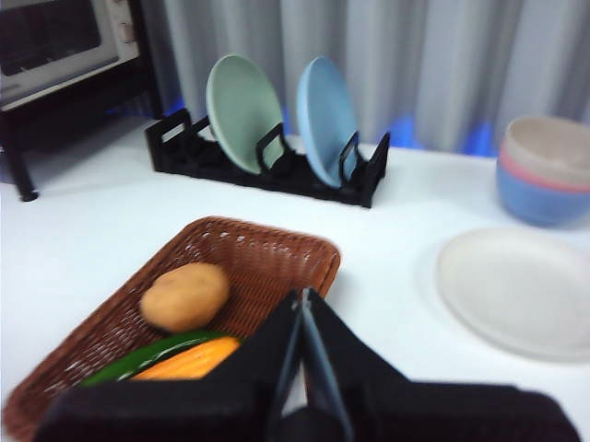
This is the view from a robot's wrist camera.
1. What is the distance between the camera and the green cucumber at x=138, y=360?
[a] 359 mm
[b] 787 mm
[a] 359 mm
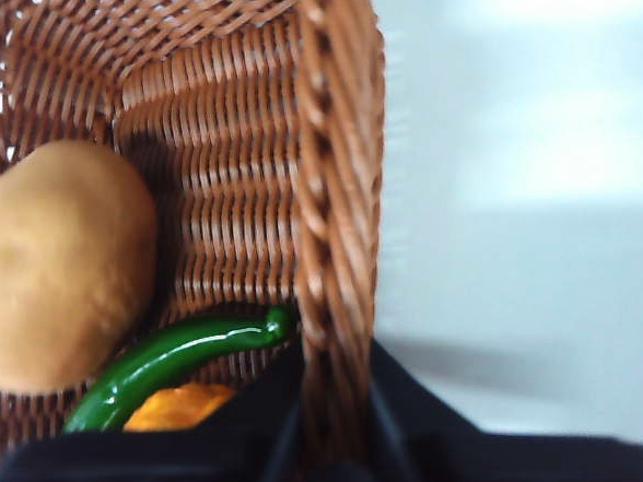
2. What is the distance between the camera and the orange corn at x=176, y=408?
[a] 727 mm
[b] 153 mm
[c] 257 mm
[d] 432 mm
[b] 153 mm
